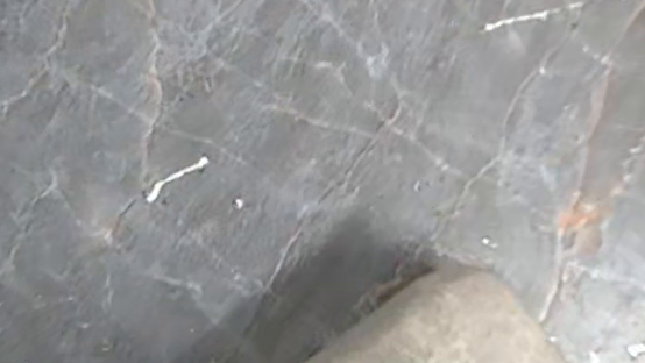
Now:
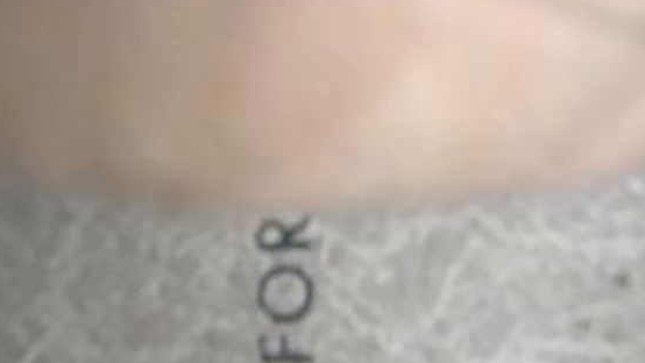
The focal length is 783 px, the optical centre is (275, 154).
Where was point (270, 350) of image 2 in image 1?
moved
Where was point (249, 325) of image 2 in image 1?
moved
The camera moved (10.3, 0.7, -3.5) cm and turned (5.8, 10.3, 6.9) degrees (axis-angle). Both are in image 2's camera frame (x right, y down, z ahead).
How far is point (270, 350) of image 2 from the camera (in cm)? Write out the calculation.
Same point in image 1: it moved, so can't triangulate
Estimated depth ≈ 6.5 cm
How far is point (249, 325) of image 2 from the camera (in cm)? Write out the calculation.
Same point in image 1: it moved, so can't triangulate
Estimated depth ≈ 6.5 cm
